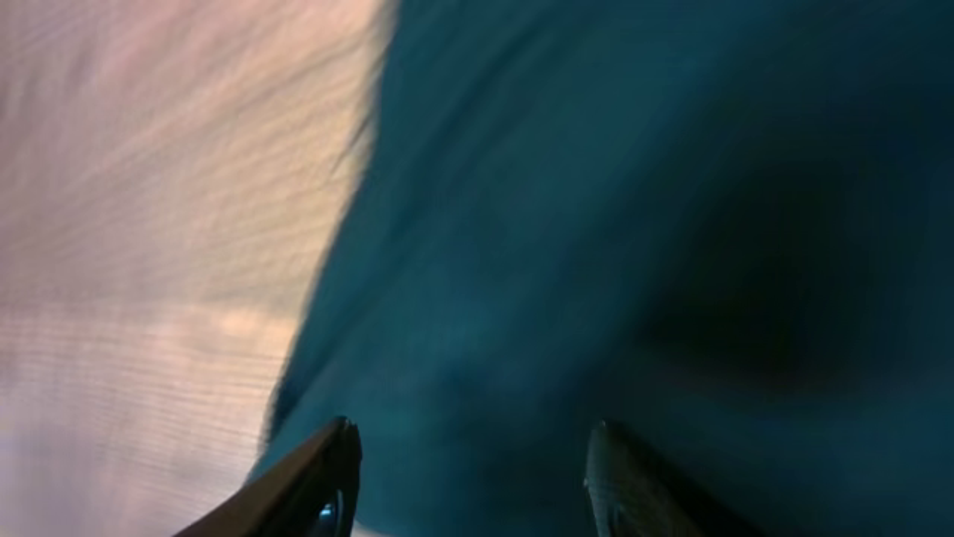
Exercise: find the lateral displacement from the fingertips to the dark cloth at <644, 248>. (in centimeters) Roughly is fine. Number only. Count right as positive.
+4
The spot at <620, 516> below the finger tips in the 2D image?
yes
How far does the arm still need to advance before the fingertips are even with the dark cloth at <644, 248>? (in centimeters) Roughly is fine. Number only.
4
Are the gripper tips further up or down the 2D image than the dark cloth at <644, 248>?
down
